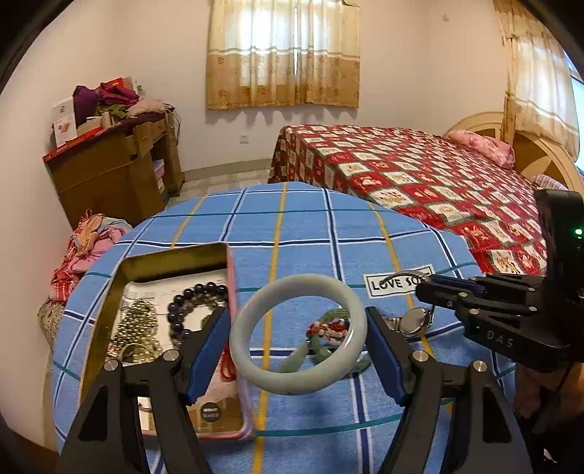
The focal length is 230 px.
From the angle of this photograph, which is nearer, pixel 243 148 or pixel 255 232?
pixel 255 232

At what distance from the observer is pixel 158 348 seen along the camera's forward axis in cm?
17.7

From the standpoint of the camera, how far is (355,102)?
6.159 ft

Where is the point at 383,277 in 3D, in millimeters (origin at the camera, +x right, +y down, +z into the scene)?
(108, 32, 258)

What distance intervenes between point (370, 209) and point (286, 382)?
337 mm

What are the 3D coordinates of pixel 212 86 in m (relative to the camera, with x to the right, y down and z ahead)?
(-0.723, -1.449, 1.487)

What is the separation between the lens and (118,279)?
0.671 feet

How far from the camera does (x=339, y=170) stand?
62.1cm

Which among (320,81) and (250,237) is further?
(320,81)

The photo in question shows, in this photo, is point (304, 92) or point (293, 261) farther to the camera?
point (304, 92)

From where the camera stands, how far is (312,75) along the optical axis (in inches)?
62.94

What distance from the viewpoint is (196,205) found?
1.263ft

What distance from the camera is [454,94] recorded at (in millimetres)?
1473

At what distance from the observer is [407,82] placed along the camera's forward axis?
5.807 ft

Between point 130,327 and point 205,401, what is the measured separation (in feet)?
0.36

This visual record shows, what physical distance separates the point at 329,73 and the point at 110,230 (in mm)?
2174

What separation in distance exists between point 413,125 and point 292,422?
9.914 ft

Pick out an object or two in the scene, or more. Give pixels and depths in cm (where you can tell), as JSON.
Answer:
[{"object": "dark bead bracelet", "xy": [197, 299]}, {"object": "pale green jade bangle", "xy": [303, 283]}, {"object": "gold bead chain", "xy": [135, 328]}, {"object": "watch", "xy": [416, 321], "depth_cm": 17.5}, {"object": "pink tin", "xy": [164, 261], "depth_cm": 23.8}]
